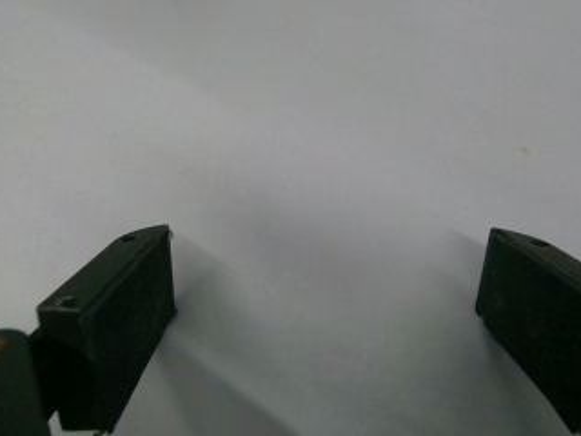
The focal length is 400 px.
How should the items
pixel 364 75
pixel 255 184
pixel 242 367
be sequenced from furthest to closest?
pixel 364 75 → pixel 255 184 → pixel 242 367

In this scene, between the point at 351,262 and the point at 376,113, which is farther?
the point at 376,113

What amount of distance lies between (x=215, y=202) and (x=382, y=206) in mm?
49

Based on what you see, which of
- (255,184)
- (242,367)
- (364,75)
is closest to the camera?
(242,367)

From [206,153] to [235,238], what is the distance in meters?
0.03

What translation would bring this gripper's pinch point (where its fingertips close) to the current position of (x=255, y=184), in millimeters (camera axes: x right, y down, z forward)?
(-18, -19, 7)

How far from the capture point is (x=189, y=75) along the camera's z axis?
5.54 inches

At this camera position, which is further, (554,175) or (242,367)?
(554,175)

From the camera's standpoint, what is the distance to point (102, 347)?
0.202ft

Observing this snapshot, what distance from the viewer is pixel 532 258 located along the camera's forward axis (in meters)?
0.07

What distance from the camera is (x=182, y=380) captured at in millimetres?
93

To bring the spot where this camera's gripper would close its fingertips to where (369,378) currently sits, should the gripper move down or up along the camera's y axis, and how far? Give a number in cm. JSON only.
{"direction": "down", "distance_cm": 3.0}

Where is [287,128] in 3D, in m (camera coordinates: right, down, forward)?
(-0.001, -0.029, 0.129)

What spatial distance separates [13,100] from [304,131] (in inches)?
3.99

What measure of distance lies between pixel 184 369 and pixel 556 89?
5.97 inches

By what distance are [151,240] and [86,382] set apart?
29mm

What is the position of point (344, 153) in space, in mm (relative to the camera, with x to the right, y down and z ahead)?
(17, -20, 125)

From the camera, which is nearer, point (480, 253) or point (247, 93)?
point (480, 253)

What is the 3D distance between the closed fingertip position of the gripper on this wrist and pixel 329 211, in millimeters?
11

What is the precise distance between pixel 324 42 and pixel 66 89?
95 mm

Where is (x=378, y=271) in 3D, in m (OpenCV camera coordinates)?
(0.024, 0.014, 0.107)

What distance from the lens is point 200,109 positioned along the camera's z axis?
13.3 cm

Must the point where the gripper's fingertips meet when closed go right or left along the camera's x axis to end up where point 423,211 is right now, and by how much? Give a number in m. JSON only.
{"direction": "right", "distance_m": 0.031}

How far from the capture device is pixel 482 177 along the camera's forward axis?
4.78 inches

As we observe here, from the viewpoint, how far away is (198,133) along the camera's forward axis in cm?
12.8

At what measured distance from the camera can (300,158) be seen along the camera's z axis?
12.4cm

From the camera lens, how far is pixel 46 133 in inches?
5.02
